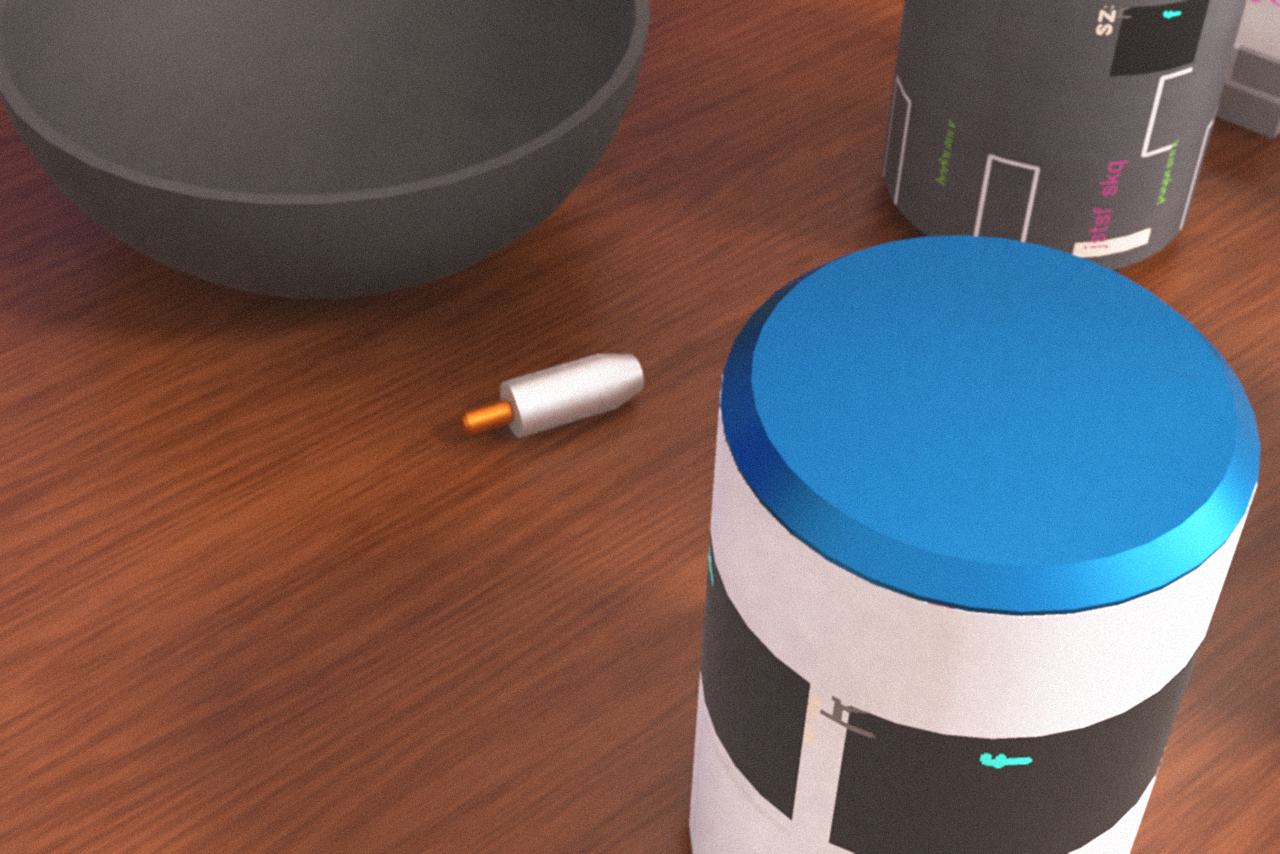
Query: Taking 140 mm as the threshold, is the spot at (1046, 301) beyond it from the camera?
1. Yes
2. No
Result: 1
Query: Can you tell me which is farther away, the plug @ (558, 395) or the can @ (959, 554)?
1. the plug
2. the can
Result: 1
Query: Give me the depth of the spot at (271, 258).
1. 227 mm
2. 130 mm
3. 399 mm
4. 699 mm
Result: 3
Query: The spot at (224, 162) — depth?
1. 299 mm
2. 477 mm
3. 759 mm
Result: 2
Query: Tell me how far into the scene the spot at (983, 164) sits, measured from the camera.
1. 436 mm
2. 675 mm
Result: 1
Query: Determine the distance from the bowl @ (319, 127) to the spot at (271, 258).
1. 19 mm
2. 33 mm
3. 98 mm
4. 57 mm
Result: 3
